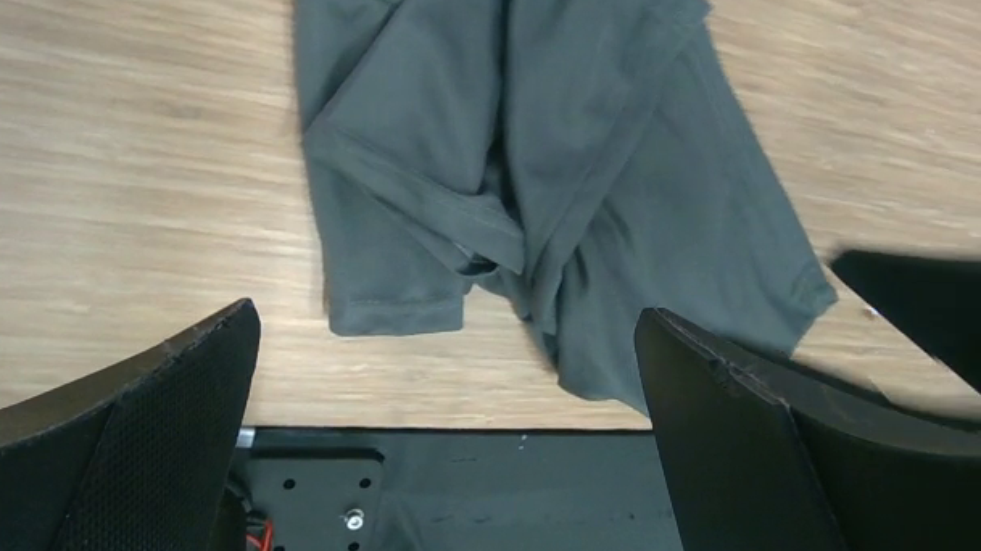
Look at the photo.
Does the grey cloth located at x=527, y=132 appear on the right-hand side relative to the gripper? -> yes
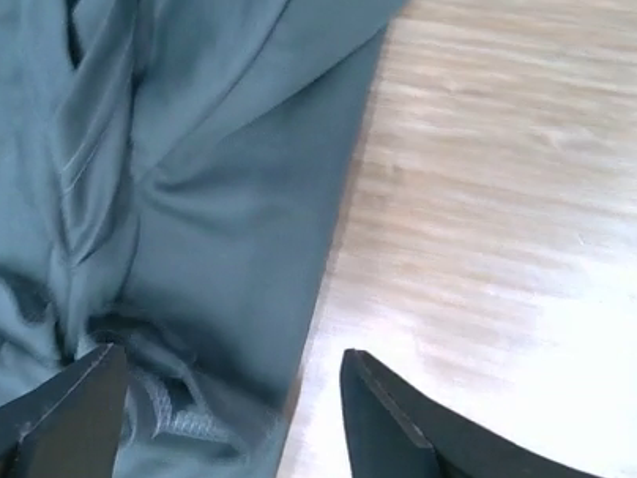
Does the grey cloth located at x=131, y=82 appear on the right-hand side relative to the gripper? -> no
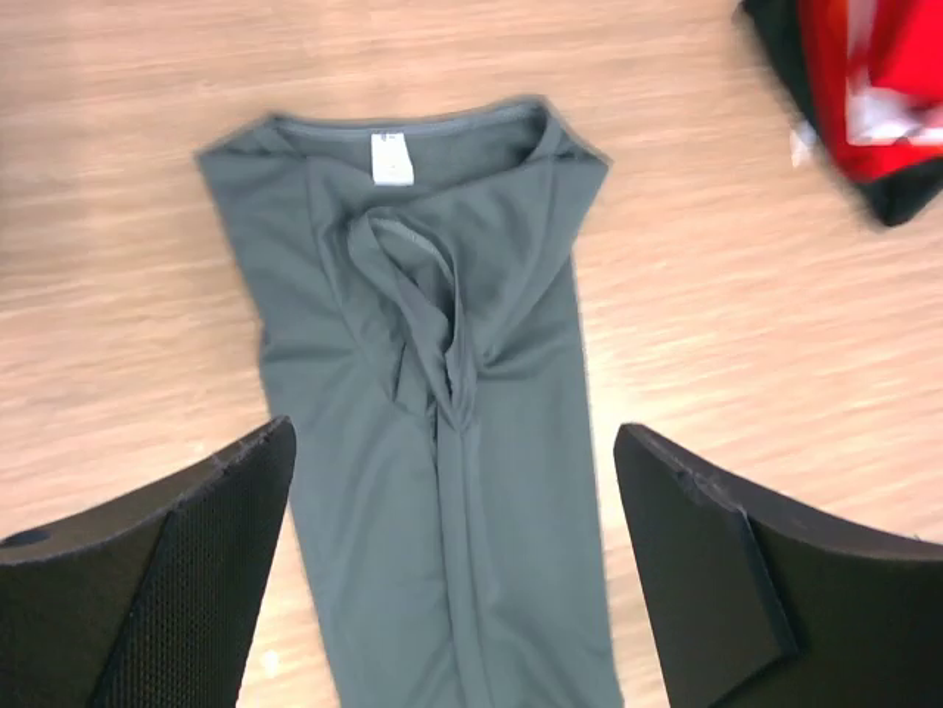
Does the grey cloth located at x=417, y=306 appear on the right-hand side relative to the gripper? -> no
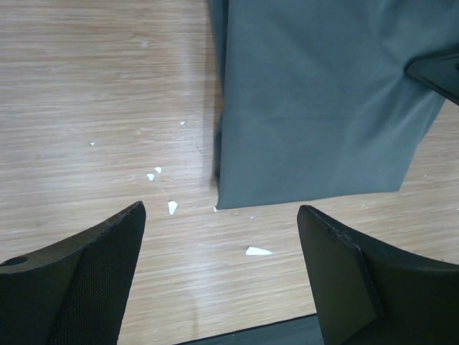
Does the grey cloth located at x=325, y=118 appear on the right-hand side relative to the gripper? -> yes
